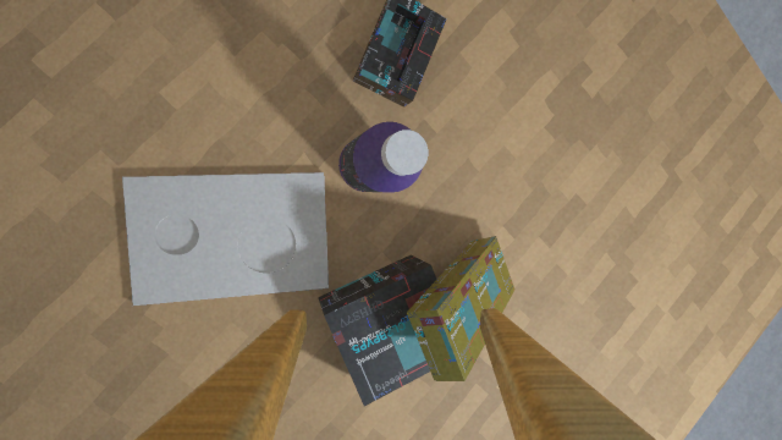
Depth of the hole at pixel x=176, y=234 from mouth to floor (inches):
0.2 in
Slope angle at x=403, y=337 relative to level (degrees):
0°
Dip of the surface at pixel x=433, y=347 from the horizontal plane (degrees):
48°
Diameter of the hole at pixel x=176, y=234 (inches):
1.4 in
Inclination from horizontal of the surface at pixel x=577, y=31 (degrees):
0°
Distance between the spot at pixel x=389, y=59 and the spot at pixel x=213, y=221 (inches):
8.9 in
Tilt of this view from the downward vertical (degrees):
15°
